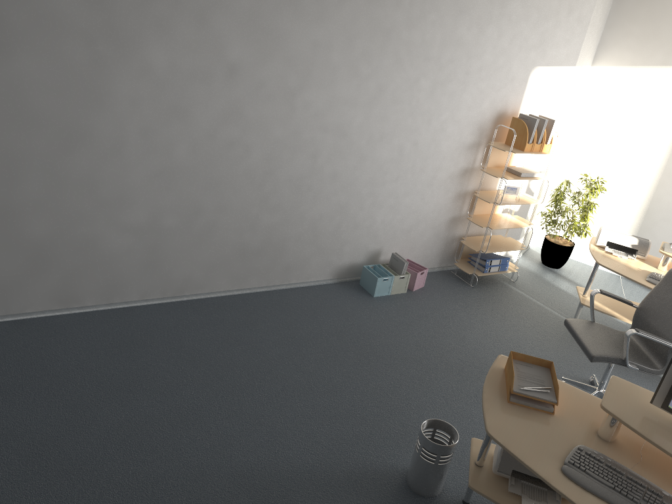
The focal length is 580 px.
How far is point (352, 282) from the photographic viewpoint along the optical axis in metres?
5.40

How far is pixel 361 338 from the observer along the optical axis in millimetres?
4551

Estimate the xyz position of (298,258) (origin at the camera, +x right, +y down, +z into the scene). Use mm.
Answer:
(-327, 54, 5036)

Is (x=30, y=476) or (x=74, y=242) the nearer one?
(x=30, y=476)

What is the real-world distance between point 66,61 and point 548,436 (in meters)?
3.39

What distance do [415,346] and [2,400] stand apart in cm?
283

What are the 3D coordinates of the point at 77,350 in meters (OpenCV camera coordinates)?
(-1.70, 0.65, 3.82)

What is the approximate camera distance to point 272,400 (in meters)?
3.70

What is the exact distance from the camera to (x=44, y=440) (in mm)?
3100

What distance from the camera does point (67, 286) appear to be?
4128 mm

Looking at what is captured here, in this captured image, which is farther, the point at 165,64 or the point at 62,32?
the point at 165,64

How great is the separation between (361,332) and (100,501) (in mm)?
2331

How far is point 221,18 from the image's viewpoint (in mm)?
3849

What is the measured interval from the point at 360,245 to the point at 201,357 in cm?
193

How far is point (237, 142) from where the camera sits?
4.29m

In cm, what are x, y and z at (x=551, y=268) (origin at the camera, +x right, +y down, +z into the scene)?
(243, 19, 656)

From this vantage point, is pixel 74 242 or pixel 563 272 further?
pixel 563 272

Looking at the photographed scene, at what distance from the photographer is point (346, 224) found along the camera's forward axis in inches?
202

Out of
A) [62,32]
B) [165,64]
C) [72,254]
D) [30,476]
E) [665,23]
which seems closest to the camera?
[30,476]

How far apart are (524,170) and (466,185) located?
1.81 ft

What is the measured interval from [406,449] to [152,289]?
2262 millimetres

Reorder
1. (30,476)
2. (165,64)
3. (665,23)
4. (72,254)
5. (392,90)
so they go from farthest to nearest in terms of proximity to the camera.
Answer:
(665,23) > (392,90) > (72,254) > (165,64) > (30,476)

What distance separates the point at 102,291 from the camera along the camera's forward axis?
4.27m
